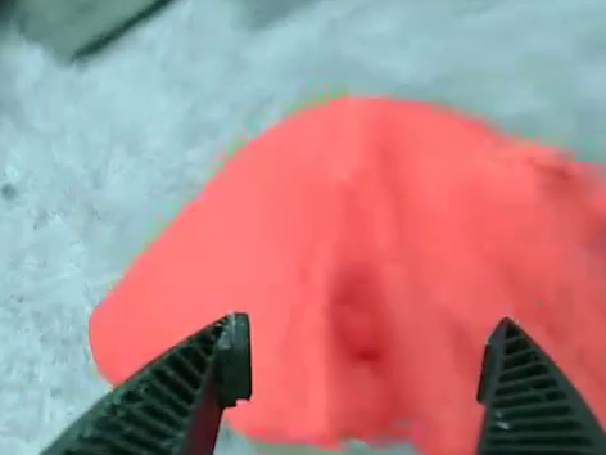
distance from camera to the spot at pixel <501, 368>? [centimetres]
11.0 cm
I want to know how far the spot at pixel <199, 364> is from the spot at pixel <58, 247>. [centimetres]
13.7 cm
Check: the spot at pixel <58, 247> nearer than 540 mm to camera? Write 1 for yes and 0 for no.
1
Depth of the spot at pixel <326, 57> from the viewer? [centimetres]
22.8 cm
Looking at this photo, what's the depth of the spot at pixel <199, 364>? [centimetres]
11.5 cm
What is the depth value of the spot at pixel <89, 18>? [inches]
9.1 in
